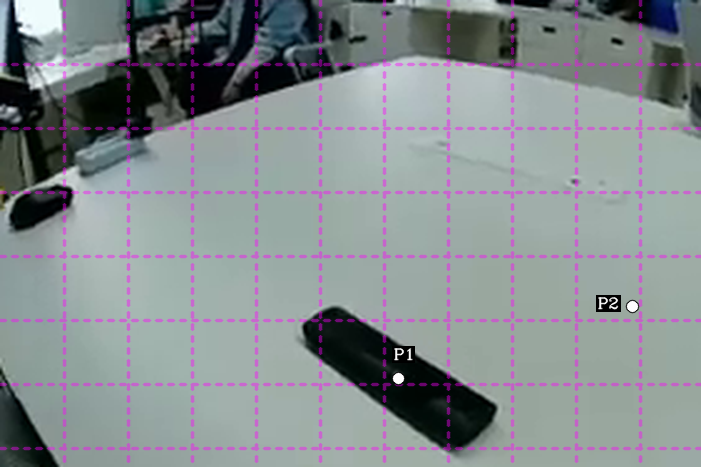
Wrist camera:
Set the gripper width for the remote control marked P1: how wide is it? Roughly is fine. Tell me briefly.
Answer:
Best guess: 41 mm.
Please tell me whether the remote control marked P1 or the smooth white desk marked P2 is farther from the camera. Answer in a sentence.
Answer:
The more distant is the smooth white desk.
